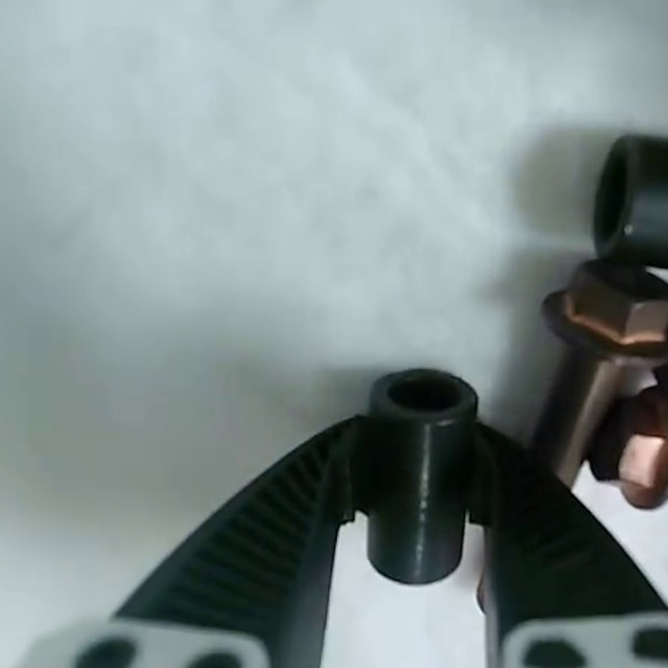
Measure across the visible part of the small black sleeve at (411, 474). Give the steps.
Actual span: about 4.2 cm
Edge pixels: (401, 582), (421, 370)
Apparent span = sqrt((421 - 401)^2 + (582 - 370)^2) = 213 px
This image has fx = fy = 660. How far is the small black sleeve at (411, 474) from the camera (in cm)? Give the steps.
Distance from the camera = focal length * actual span / apparent span = 660 * 4.2 / 213 = 13.0 cm
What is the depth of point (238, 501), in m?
0.106
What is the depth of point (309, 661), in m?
0.097
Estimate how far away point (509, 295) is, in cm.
12.5
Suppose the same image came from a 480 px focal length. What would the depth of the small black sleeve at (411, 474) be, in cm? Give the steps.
Distance from the camera = focal length * actual span / apparent span = 480 * 4.2 / 213 = 9.5 cm
